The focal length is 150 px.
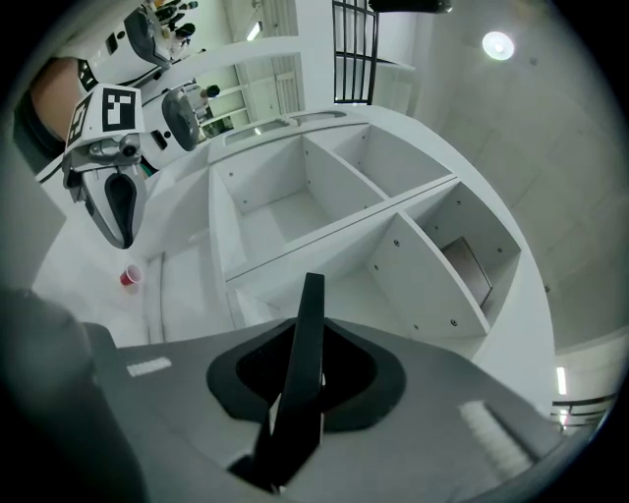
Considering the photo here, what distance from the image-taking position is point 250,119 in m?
2.788

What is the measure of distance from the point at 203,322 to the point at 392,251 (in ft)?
1.891

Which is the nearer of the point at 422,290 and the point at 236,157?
the point at 422,290

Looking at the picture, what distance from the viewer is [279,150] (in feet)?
1.491

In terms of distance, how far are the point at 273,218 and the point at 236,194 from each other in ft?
0.559

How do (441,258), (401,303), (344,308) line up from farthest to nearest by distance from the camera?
(344,308), (401,303), (441,258)

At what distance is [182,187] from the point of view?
0.376 m

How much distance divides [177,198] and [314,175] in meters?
0.490

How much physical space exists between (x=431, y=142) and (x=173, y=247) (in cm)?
174.5

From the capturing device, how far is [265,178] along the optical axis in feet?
1.685

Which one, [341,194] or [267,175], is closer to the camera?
[341,194]

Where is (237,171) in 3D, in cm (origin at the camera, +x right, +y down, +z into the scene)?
(-25.1, -26.7, 43.9)

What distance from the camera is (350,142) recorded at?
54.3 cm

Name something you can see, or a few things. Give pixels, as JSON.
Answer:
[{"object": "dark panel", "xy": [467, 266]}]

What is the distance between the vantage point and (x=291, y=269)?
233mm

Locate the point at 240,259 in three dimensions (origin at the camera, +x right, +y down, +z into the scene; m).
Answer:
(-0.168, 0.023, 0.331)

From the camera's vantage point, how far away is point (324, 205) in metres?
0.547

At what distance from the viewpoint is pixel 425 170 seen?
1.307ft
